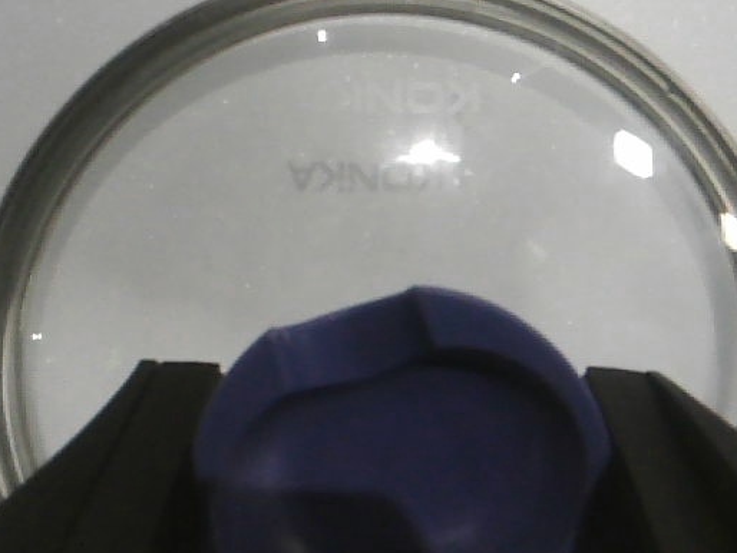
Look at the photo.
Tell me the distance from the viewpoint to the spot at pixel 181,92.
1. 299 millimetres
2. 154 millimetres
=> 2
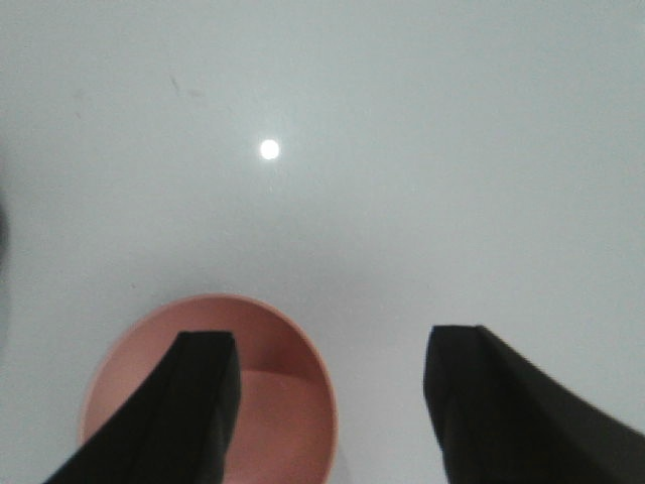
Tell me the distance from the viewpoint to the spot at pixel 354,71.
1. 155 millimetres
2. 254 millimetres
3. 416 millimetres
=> 3
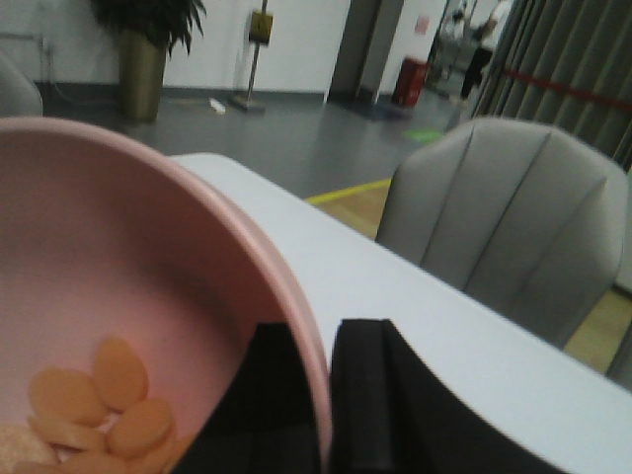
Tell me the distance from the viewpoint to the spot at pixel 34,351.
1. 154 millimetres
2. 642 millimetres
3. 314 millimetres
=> 1
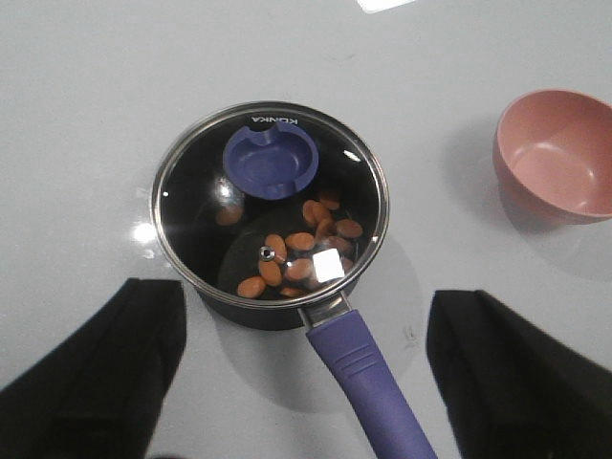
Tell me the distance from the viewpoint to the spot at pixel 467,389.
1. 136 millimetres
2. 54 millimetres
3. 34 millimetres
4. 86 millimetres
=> 4
